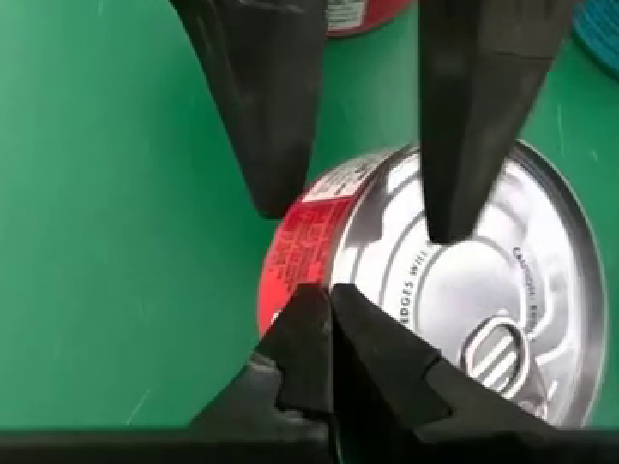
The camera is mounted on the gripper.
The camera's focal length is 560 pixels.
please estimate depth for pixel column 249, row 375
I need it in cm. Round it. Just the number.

7

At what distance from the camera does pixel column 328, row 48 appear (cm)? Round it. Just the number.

21

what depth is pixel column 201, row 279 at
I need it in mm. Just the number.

183

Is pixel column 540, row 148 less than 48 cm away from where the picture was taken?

yes

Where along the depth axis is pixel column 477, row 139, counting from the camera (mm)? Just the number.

97

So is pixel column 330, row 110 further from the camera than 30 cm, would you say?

no

